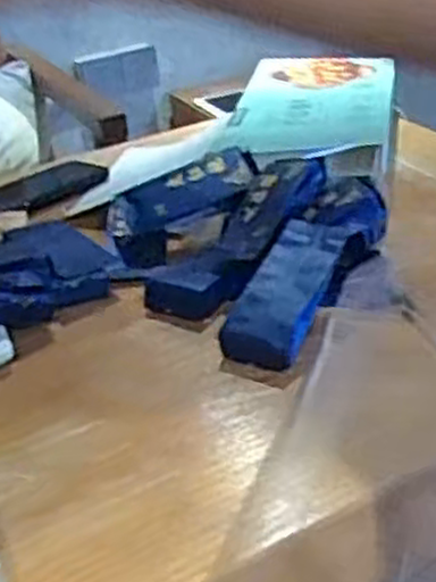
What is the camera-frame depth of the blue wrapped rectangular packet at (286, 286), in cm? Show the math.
Opposite edges: (313, 223), (248, 364)
True span across the line of sight ≈ 12.2 cm
Span in pixels = √((313 − 248)² + (364 − 223)²) = 155 px
Focal length ≈ 880 px
Distance = focal length × true span / span in pixels = 880 × 12.2 / 155 = 69.3 cm
